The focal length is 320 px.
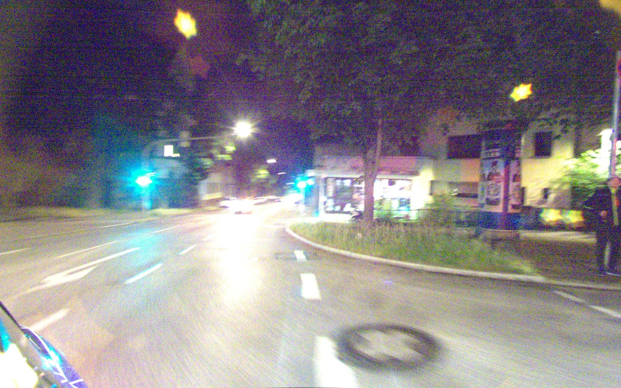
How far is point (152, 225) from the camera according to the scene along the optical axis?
1800 cm

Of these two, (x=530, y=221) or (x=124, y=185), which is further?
(x=124, y=185)

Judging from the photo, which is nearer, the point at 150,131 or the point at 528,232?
the point at 528,232

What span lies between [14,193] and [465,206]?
120ft

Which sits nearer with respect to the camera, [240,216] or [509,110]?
[509,110]

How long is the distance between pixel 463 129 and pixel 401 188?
5989 mm

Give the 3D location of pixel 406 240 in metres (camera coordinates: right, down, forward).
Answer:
(2.77, 1.27, 8.84)

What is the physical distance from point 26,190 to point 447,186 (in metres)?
35.3

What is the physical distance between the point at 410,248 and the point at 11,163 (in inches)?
1389

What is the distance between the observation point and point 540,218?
15.0m

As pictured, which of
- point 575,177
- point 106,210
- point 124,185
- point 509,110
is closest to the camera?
point 509,110

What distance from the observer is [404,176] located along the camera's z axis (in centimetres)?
1853

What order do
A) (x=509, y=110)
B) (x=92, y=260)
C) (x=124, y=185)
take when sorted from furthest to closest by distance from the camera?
(x=124, y=185) → (x=509, y=110) → (x=92, y=260)

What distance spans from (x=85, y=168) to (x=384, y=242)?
3194cm

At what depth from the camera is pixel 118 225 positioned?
17369 millimetres

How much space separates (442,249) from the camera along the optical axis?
22.6 ft

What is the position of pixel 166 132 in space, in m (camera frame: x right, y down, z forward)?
(-13.68, -5.74, 31.67)

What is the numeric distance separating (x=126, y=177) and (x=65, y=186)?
583cm

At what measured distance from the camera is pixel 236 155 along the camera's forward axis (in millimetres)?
64905

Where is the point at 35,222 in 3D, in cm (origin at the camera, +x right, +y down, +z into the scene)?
(-1342, 142, 1606)

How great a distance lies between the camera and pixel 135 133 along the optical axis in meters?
24.9

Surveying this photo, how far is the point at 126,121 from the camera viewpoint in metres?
24.7

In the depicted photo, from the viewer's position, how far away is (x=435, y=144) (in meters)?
19.0
